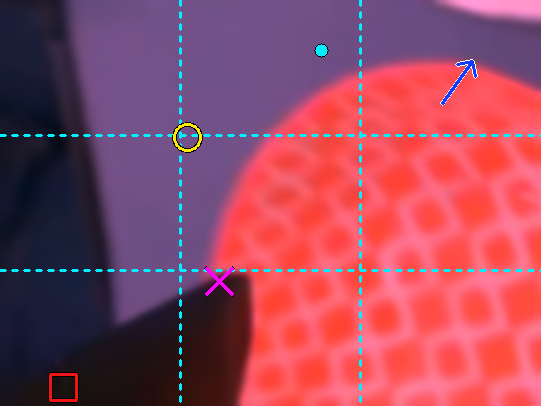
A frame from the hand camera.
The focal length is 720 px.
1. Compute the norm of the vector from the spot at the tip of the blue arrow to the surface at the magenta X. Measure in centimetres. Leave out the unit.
12.0
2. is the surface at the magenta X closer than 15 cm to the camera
Yes.
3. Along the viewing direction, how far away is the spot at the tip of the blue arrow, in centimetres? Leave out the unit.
19.3
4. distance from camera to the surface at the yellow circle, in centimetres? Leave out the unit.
28.3
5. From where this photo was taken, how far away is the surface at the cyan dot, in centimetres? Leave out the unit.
23.3
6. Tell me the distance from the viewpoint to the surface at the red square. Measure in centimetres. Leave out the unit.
7.5
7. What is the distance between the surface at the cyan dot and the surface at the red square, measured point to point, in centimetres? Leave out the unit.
17.6
